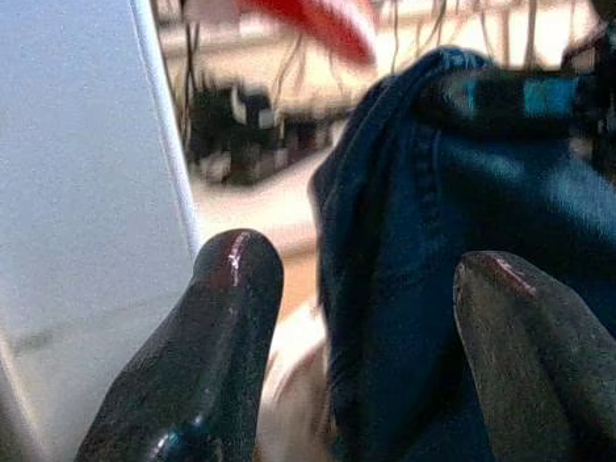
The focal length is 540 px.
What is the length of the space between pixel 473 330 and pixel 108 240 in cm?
24.2

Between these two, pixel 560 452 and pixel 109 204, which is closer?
pixel 560 452

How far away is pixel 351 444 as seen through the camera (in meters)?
0.29

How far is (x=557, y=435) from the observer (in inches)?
2.57

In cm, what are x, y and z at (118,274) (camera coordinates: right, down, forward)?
(-10.5, 2.4, 30.1)

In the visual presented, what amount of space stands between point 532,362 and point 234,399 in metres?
0.04

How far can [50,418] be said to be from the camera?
1.002 ft

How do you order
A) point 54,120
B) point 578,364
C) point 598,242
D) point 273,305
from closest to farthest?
point 578,364 → point 273,305 → point 598,242 → point 54,120

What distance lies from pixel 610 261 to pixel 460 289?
0.386ft

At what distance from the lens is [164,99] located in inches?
11.48

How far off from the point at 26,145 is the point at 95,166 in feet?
0.11

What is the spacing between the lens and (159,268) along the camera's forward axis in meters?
0.31

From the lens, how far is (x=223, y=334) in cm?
6.9

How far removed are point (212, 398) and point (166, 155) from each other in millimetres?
252

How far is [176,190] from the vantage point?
0.30 metres

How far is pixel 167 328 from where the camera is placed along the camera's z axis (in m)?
0.07

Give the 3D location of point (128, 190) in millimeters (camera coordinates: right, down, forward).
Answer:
(-98, -22, 292)

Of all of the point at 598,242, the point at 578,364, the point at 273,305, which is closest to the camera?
the point at 578,364

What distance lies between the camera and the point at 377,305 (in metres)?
0.23

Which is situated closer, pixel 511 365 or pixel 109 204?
pixel 511 365

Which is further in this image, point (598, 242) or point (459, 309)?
point (598, 242)

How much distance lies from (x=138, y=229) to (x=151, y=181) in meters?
0.03

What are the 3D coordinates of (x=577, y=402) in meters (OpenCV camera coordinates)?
(0.031, 0.020, 0.062)
